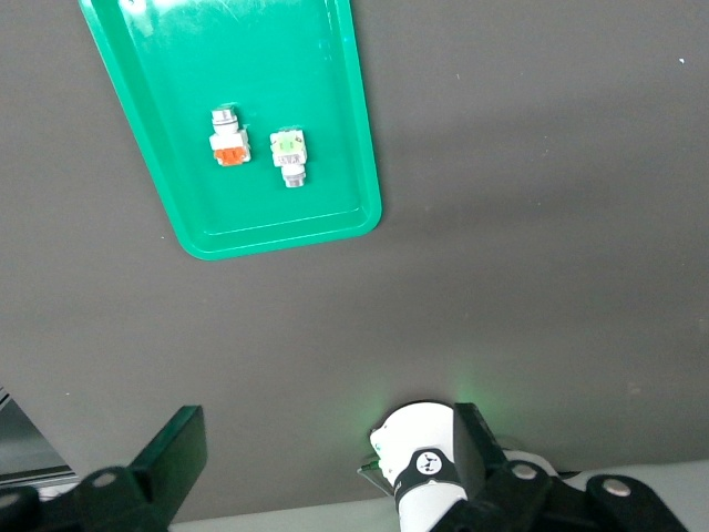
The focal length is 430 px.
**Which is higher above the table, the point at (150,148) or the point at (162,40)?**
the point at (150,148)

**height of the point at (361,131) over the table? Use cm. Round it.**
3cm

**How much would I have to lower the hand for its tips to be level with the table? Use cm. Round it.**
42cm

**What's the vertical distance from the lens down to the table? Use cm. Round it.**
53cm

